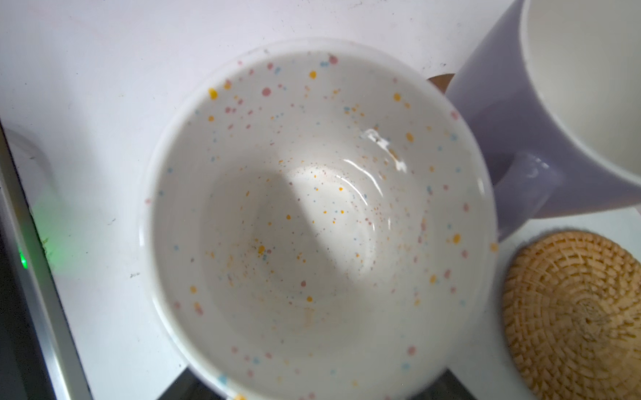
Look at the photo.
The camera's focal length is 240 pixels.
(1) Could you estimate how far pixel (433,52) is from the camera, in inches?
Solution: 7.5 in
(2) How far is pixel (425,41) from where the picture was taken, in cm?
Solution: 19.1 cm
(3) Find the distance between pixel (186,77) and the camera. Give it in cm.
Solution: 17.6 cm
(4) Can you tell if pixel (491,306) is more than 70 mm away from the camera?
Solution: yes
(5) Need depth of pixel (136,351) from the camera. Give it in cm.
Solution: 14.2 cm
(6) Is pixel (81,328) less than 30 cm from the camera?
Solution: yes
